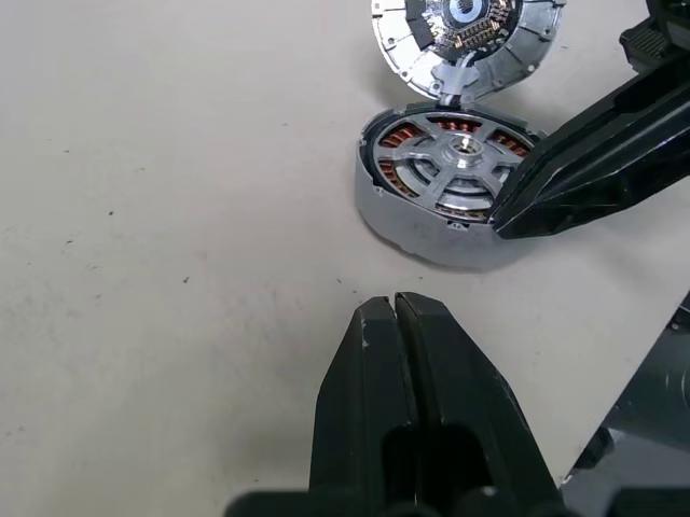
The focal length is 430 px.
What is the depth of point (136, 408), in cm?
13.4
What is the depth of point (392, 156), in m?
0.18
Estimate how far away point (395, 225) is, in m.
0.17
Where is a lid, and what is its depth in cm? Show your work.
Pixel: (458, 51)
Edge pixels: (382, 52), (546, 52)
Span in the image = 546 - 382 = 164 px
Physical span ≈ 7.1 cm
Distance from the camera = focal length × physical span / span in the image = 430 × 7.1 / 164 = 18.6 cm
